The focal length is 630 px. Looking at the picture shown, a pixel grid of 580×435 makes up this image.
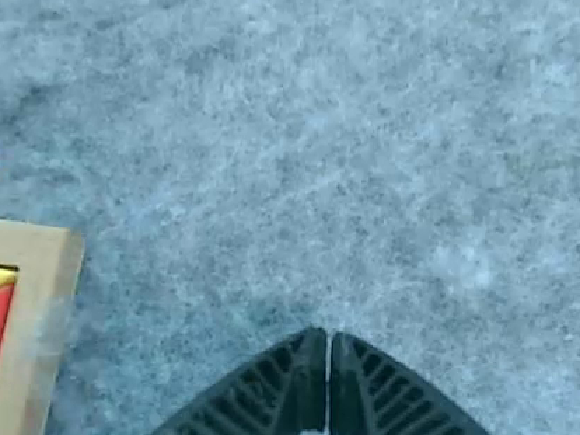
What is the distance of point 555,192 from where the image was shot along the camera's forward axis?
0.133 meters

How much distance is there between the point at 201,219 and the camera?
15.1cm

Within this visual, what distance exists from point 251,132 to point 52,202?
0.171 feet

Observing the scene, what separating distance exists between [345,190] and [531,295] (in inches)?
1.87

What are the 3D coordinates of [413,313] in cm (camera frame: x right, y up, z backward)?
(2.7, -2.1, -13.6)

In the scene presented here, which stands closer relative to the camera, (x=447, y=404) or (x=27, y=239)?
(x=447, y=404)

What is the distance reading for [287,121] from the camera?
0.151 meters

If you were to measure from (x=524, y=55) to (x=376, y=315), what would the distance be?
0.224 ft

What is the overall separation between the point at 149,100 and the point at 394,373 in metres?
0.093

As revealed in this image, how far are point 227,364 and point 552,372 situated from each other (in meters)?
0.071

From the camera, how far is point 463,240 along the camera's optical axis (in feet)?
0.446

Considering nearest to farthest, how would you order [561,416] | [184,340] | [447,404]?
[447,404] → [561,416] → [184,340]

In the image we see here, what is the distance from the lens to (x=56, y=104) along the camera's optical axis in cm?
16.8

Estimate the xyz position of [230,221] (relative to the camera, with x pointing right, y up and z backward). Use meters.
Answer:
(-0.014, -0.001, -0.150)

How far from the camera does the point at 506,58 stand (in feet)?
0.464

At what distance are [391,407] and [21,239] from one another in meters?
0.096

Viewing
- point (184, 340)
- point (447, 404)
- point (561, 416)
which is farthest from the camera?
point (184, 340)

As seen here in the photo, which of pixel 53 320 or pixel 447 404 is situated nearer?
pixel 447 404

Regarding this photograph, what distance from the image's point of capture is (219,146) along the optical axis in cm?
15.4

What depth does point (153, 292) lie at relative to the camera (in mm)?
151

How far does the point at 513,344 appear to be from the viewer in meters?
0.130

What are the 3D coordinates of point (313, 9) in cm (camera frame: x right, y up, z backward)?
(0.6, 5.1, -15.7)
